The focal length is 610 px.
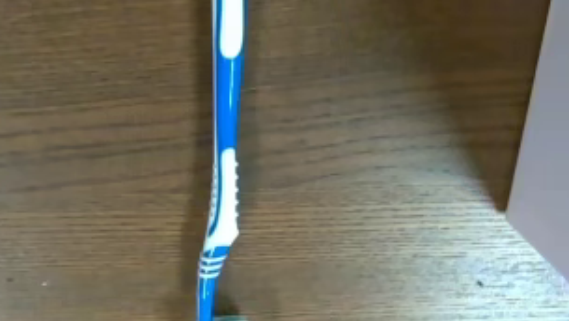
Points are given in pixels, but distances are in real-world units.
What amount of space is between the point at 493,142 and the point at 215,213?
0.103 meters

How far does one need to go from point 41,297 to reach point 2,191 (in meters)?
0.047

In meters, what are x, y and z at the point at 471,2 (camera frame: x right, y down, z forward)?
(0.060, -0.052, 0.206)

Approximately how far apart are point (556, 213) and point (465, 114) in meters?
0.044

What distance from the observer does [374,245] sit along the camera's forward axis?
0.238 meters

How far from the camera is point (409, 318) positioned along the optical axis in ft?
0.835

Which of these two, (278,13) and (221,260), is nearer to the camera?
(278,13)

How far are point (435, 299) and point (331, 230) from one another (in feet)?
0.183

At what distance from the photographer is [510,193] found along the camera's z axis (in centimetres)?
23.7

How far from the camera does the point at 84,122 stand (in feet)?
0.662

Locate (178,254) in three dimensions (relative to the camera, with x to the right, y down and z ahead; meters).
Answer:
(-0.041, 0.036, 0.227)

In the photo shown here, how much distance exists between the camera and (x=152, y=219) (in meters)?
0.220

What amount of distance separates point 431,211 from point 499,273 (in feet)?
0.139

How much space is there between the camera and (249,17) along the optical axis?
0.197m

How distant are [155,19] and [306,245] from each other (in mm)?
101

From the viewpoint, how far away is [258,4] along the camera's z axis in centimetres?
19.6

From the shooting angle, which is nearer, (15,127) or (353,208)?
(15,127)

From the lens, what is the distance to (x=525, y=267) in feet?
0.827

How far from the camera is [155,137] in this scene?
20.8 cm

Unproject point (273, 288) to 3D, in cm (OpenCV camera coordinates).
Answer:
(-0.5, 5.0, 23.9)
